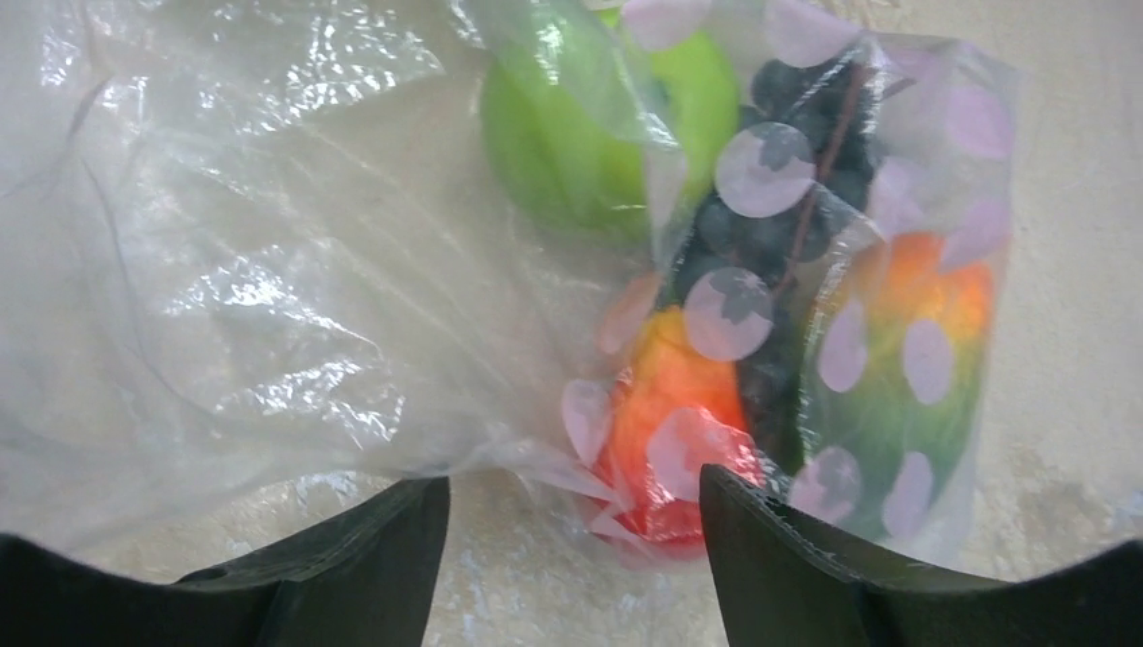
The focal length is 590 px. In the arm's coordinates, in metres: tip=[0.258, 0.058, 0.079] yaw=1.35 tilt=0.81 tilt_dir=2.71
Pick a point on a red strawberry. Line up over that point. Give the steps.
Red strawberry: pixel (667, 432)
Where the gripper would land: (555, 459)
Gap right in the image ≈ 0.028 m
Gap up in the image ≈ 0.009 m
Image right, in the arm's axes = (cos(yaw), sin(yaw)) = (cos(1.35), sin(1.35)) = (0.219, 0.976)
Image up, in the arm's axes = (-sin(yaw), cos(yaw)) = (-0.976, 0.219)
Move = gap right * image right + gap up * image up = 0.028 * (0.219, 0.976) + 0.009 * (-0.976, 0.219) = (-0.003, 0.029) m
Goal = tip + move = (0.258, 0.058) + (-0.003, 0.029) = (0.255, 0.087) m
Length of the move = sqrt((-0.003)^2 + 0.029^2) = 0.029 m
Lined up to begin with (within 0.02 m)? 0.029 >= 0.02, so no
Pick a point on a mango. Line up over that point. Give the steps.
Mango: pixel (917, 364)
Where the gripper would land: (555, 459)
Gap right in the image ≈ 0.102 m
Gap up in the image ≈ 0.027 m
Image right, in the arm's axes = (cos(yaw), sin(yaw)) = (cos(1.35), sin(1.35)) = (0.219, 0.976)
Image up, in the arm's axes = (-sin(yaw), cos(yaw)) = (-0.976, 0.219)
Move = gap right * image right + gap up * image up = 0.102 * (0.219, 0.976) + 0.027 * (-0.976, 0.219) = (-0.004, 0.105) m
Goal = tip + move = (0.258, 0.058) + (-0.004, 0.105) = (0.254, 0.163) m
Length of the move = sqrt((-0.004)^2 + 0.105^2) = 0.105 m
Lined up to begin with (within 0.02 m)? 0.105 >= 0.02, so no
